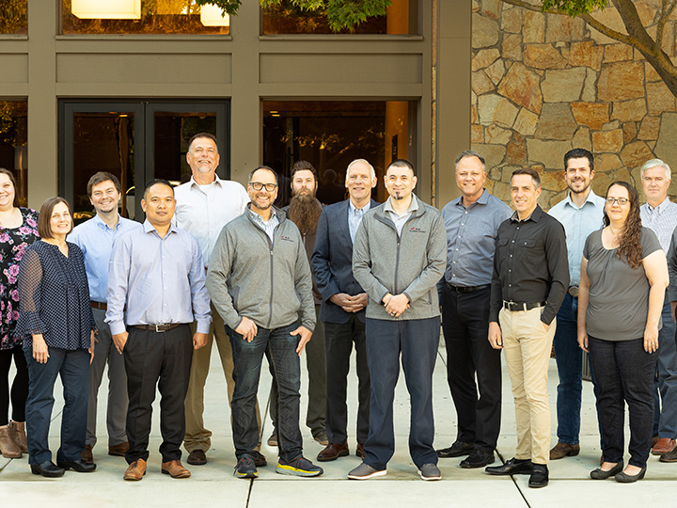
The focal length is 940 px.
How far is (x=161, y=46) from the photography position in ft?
40.0

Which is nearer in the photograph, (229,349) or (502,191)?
(229,349)

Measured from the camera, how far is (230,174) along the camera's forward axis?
12234mm

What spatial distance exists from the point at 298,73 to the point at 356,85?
2.54 ft

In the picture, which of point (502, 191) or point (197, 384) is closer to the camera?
point (197, 384)

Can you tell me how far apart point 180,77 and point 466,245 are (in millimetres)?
6959

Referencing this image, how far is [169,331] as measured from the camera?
235 inches

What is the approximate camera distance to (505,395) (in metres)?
8.58

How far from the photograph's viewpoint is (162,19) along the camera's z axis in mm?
12374

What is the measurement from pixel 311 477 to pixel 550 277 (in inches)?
77.8

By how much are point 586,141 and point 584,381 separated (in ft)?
13.1

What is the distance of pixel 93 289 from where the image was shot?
629 cm

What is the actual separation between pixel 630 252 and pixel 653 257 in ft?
0.52

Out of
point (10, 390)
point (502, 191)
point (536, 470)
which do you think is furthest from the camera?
point (502, 191)

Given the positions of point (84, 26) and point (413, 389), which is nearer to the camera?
point (413, 389)

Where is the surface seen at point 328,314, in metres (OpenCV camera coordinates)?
(-0.07, 0.42, 6.48)

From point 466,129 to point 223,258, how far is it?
21.7 ft

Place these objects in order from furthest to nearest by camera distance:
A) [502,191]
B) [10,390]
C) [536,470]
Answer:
[502,191], [10,390], [536,470]

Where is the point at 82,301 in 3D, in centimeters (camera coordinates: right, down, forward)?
(-164, 30, 601)

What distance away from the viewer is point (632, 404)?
233 inches

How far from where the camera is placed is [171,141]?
1223 centimetres

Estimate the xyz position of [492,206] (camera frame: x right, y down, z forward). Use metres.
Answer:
(1.04, -0.32, 6.34)

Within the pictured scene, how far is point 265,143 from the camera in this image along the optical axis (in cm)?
1245
